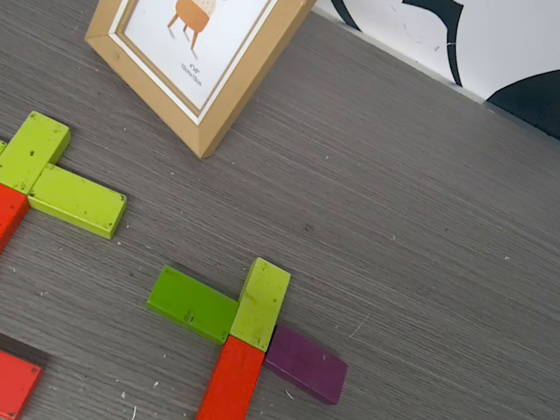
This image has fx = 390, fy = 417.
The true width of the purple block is 0.031 metres.
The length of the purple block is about 0.059 metres.
